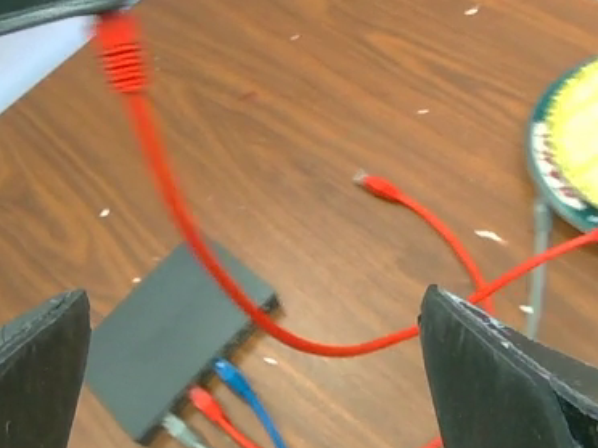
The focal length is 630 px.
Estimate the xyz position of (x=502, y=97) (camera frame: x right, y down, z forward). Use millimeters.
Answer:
(187, -117, 596)

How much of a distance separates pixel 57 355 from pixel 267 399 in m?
0.392

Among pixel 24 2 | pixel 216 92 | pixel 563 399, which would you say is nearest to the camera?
pixel 563 399

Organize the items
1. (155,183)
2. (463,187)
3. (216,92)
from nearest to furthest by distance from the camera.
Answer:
(463,187), (155,183), (216,92)

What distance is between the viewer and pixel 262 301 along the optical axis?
1.678ft

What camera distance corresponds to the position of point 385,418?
0.473 meters

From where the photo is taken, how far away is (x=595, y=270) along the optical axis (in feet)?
1.637

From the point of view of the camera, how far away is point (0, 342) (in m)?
0.103

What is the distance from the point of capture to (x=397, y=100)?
61.7cm

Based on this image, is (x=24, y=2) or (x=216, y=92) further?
(x=216, y=92)

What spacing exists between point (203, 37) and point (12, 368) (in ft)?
2.172

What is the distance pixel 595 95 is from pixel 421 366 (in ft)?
0.893

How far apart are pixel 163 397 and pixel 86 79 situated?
1.336ft

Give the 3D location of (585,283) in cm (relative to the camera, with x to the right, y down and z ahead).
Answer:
(21.9, 4.5, 49.6)

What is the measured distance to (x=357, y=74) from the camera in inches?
25.32

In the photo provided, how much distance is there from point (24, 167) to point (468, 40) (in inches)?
18.96

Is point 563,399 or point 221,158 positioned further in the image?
point 221,158

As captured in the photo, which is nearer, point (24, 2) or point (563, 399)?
point (563, 399)

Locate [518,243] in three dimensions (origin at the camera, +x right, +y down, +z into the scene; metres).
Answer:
(0.176, 0.016, 0.522)

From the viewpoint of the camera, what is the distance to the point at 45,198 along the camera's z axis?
641 millimetres

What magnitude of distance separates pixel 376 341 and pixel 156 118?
338mm

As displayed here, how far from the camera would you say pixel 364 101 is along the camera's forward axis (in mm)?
623

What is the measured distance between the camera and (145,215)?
1.984ft
